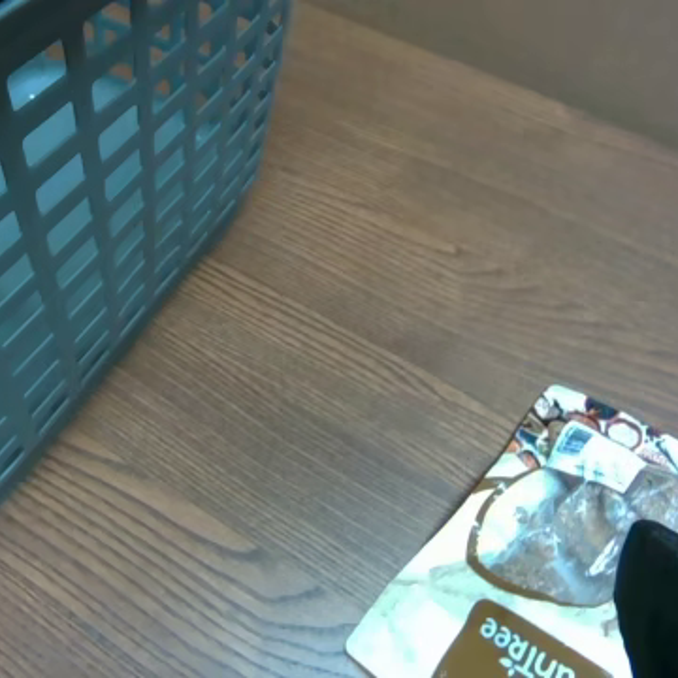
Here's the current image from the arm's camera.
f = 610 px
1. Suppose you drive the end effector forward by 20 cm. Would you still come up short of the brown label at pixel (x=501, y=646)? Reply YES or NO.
NO
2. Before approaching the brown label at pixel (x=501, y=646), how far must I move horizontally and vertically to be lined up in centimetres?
You'd go 10.6 cm right and 19.0 cm down.
